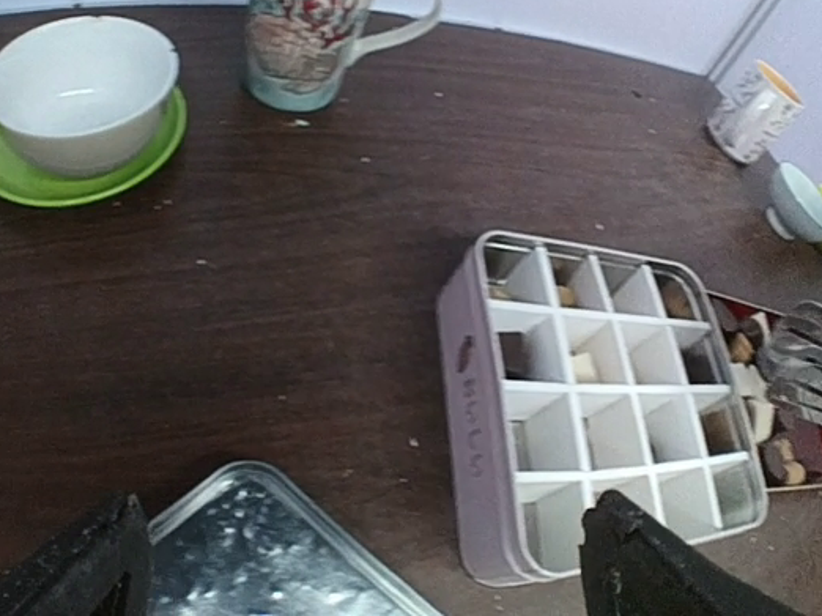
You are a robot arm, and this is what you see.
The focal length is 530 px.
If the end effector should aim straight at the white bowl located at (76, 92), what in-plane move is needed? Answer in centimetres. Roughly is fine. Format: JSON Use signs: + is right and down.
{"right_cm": -19, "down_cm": -6}

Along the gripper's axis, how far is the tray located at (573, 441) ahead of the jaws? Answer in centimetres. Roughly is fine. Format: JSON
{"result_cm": 11}

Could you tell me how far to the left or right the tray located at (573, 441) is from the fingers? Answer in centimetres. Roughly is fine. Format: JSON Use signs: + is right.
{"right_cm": 10}

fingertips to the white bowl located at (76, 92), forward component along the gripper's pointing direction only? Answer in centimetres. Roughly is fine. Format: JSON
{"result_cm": 26}

